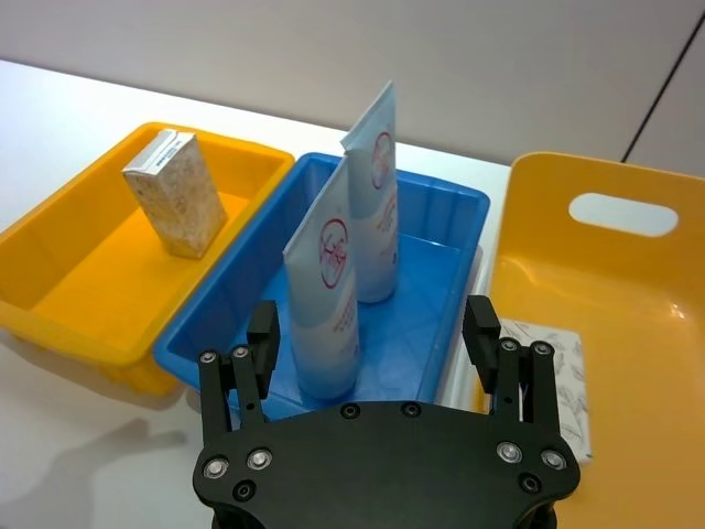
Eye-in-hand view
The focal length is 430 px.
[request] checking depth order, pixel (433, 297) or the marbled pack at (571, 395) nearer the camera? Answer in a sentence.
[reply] From the camera's viewpoint, the closer of pixel (433, 297) and the marbled pack at (571, 395) is the marbled pack at (571, 395).
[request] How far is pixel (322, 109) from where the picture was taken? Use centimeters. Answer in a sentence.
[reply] The distance between the lens and pixel (322, 109) is 54 centimeters.
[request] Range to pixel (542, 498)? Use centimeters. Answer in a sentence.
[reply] From the lens, pixel (542, 498) is about 10 centimeters away.
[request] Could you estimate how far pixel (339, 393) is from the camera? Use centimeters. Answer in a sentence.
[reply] In camera coordinates, pixel (339, 393) has a depth of 31 centimeters.
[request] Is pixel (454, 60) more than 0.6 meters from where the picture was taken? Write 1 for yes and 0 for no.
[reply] 0
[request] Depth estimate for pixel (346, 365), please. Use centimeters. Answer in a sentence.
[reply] From where the picture was taken, pixel (346, 365) is about 29 centimeters away.
